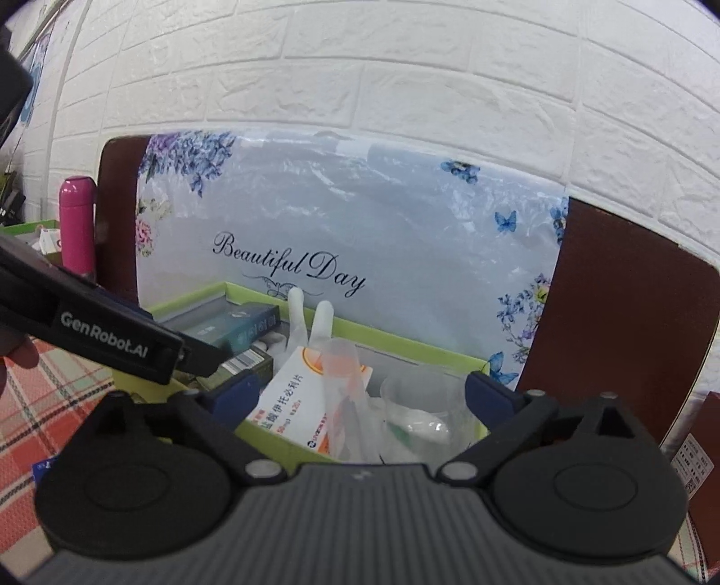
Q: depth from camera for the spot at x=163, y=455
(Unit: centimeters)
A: 5.3
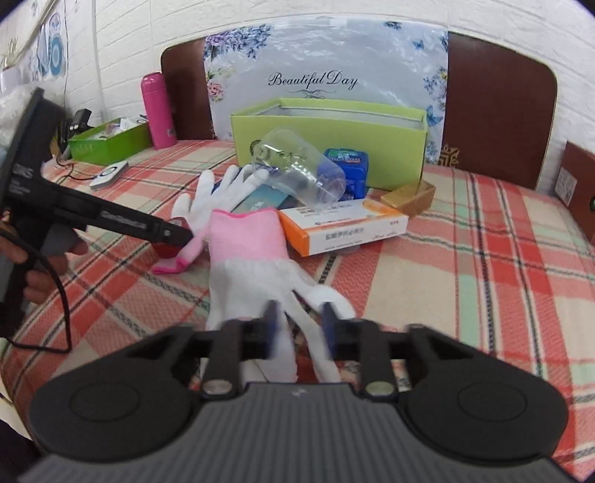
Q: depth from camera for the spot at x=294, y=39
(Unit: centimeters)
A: 40.3
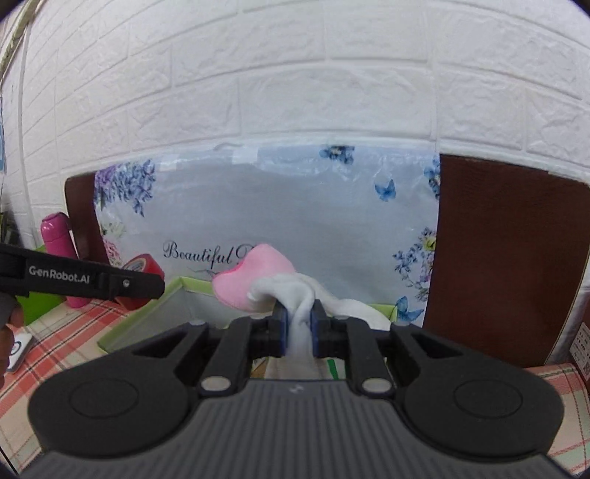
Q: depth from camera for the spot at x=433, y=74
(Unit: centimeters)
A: 19.9
